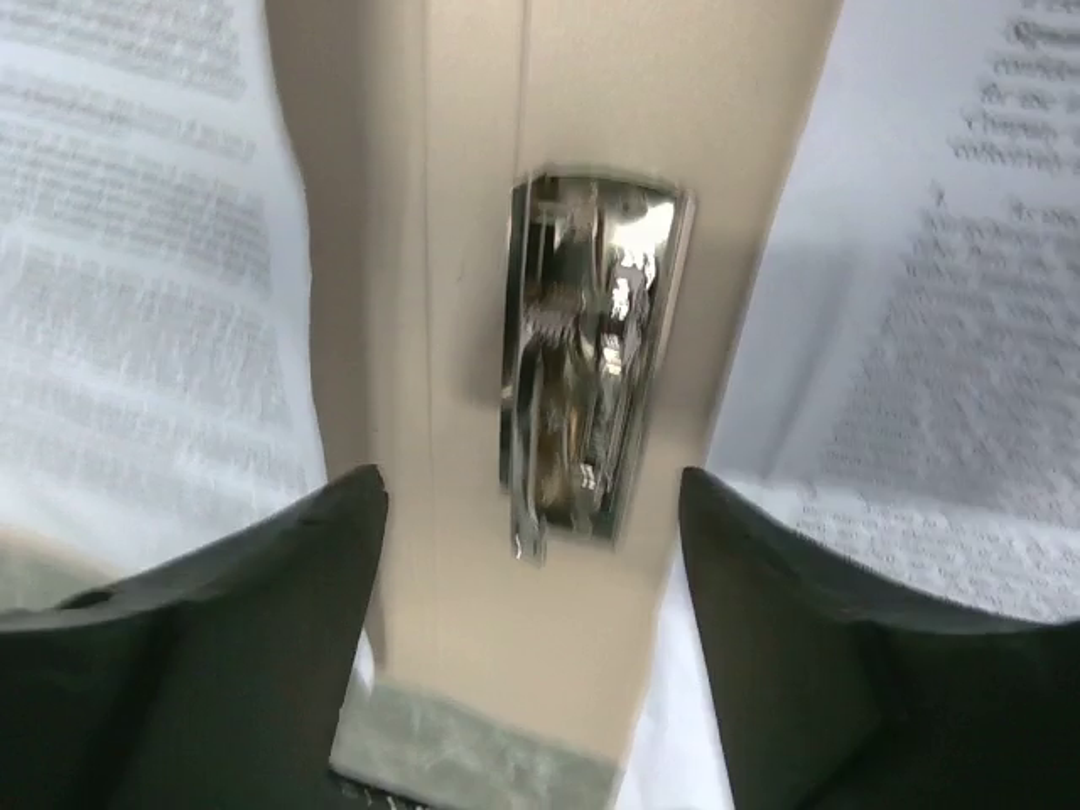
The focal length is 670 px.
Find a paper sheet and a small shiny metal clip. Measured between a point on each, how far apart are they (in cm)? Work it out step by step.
Paper sheet: at (159, 429), depth ≈ 21.3 cm
Small shiny metal clip: at (598, 240), depth ≈ 13.7 cm
Offset across the image ≈ 14.3 cm
Depth offset = 21.3 - 13.7 = 7.6 cm
Distance = sqrt(offset across the image^2 + depth offset^2) = sqrt(14.3^2 + 7.6^2) = 16.2 cm
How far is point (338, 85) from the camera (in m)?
0.14
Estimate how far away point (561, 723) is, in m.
0.23
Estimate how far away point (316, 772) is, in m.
0.10
